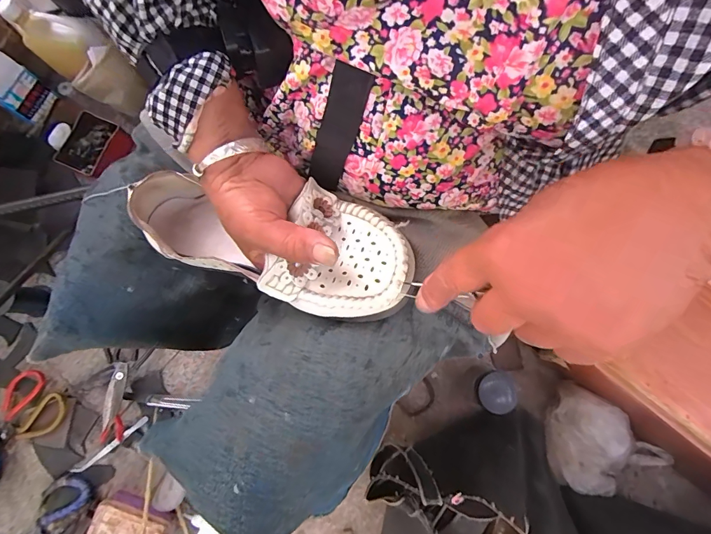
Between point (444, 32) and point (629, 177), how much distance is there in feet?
0.360

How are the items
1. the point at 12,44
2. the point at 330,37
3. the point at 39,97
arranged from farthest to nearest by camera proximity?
the point at 39,97, the point at 12,44, the point at 330,37

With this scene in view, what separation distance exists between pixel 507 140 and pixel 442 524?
1.900 feet

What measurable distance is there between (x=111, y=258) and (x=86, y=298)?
4.5 centimetres

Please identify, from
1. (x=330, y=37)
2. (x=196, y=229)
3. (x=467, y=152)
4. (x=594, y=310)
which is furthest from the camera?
(x=196, y=229)

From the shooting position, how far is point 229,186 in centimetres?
25.5

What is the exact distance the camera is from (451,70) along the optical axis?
0.204 meters

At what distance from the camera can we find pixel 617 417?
1.960ft

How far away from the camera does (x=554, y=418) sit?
634 millimetres

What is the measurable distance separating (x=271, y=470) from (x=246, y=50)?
279 millimetres

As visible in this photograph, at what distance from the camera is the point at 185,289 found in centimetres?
37.8

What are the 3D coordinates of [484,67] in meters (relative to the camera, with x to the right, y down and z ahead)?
(0.064, -0.100, 0.192)

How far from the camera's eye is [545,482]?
0.535 metres

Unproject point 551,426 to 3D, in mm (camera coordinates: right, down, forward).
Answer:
(312, 255, 640)

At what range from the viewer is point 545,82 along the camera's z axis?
187mm

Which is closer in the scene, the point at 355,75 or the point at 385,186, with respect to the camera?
the point at 355,75

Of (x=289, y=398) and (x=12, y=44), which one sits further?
(x=12, y=44)

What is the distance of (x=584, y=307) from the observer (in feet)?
0.559

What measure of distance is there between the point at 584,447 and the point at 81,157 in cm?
94.6

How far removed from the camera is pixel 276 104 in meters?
0.269

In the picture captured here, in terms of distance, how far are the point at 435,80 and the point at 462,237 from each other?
4.72 inches

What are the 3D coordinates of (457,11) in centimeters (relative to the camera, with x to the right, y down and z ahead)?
(4.8, -12.2, 18.2)

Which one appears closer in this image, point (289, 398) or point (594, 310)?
point (594, 310)
